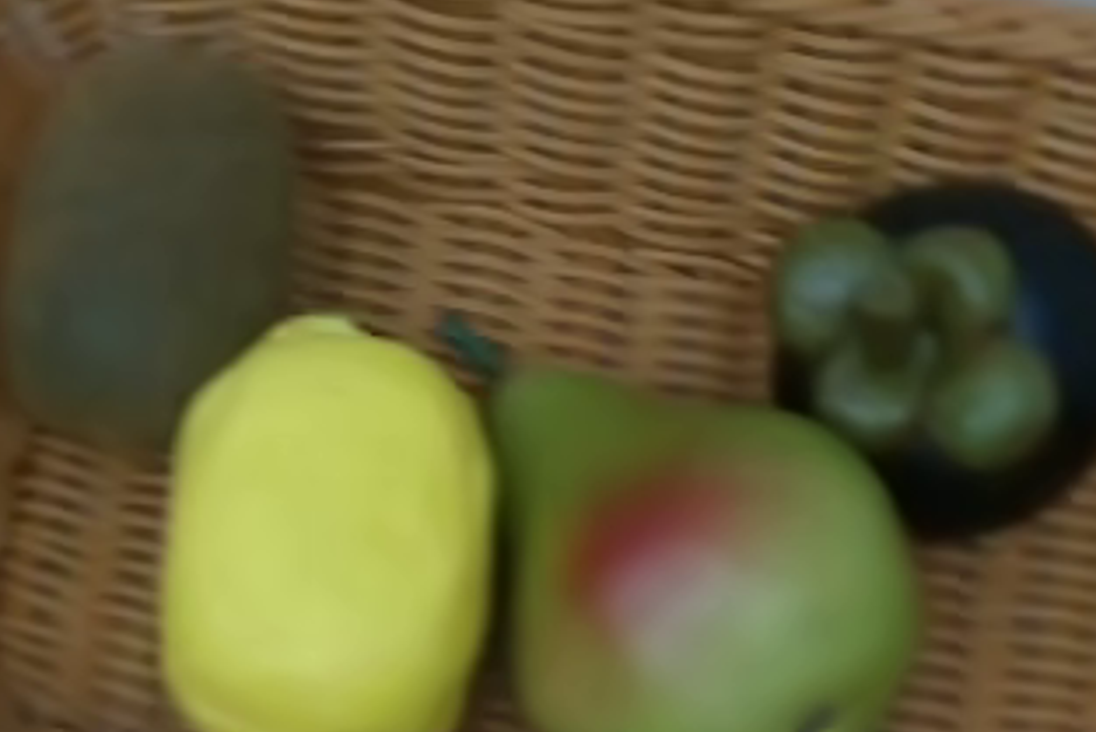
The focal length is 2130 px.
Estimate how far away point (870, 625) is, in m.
0.376
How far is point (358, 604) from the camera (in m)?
0.372
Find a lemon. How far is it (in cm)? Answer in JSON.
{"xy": [337, 481], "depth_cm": 37.6}
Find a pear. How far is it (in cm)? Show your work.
Location: (712, 583)
Edge pixels: (514, 565), (917, 640)
Size in the image = sqrt((917 - 514)^2 + (640 - 565)^2) = 410 px
Physical size ≈ 7.3 cm
Distance = focal length * physical size / size in the image = 2130 * 7.3 / 410 = 37.9 cm
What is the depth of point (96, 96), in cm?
41.5
